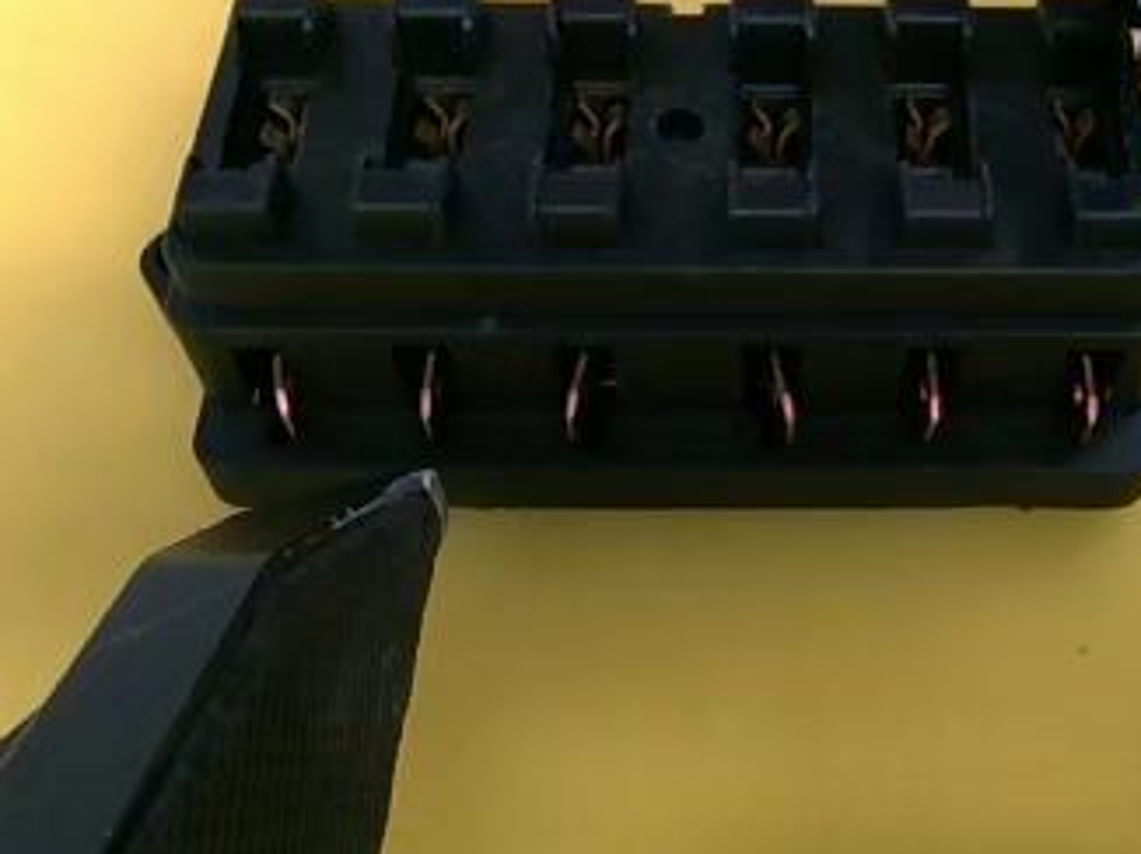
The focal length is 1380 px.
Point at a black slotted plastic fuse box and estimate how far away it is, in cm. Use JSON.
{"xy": [586, 243], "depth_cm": 12.4}
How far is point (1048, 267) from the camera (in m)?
0.124
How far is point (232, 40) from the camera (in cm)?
12.8
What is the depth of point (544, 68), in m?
0.135
